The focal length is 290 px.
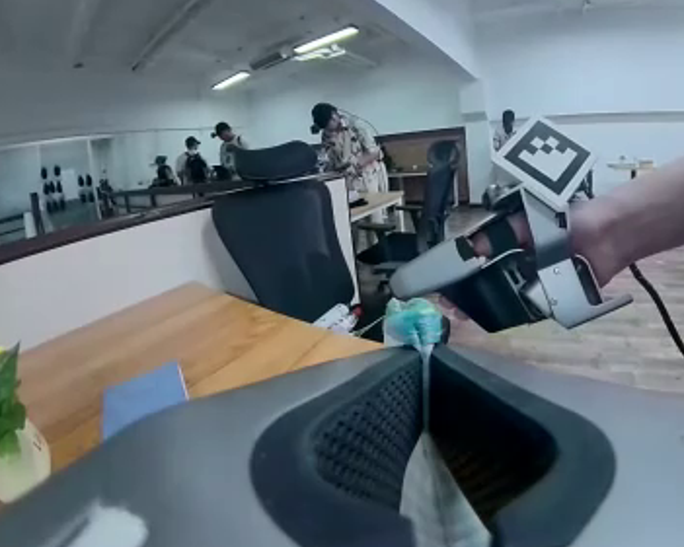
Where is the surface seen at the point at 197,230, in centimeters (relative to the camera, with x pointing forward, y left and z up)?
(92.0, 45.3, 11.7)

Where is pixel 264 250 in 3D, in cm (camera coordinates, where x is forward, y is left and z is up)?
(99.6, 25.7, 7.1)

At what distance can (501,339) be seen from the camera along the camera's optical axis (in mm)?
1567

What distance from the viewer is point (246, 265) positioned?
94.4 cm

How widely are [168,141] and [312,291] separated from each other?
5781 mm

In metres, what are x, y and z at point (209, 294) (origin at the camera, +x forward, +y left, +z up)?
(0.833, 0.363, -0.067)

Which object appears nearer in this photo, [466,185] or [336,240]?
[336,240]

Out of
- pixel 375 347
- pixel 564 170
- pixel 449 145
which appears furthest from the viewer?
pixel 449 145

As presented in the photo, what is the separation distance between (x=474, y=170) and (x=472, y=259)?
4377mm

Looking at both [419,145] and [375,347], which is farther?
[419,145]

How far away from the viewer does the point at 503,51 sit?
9.385 ft

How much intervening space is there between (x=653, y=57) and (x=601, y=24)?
86.5cm

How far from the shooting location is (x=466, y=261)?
200 millimetres

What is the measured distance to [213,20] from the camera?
3333 millimetres

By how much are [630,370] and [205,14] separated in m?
5.755

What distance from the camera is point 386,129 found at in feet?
14.626

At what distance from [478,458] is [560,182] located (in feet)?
0.590

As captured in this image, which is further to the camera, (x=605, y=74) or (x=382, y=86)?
(x=382, y=86)

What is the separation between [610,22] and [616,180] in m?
2.234

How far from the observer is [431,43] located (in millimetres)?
2141

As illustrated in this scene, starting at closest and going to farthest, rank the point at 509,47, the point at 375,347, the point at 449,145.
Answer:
the point at 375,347, the point at 449,145, the point at 509,47

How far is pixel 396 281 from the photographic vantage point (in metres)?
0.237

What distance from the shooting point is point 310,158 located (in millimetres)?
1089
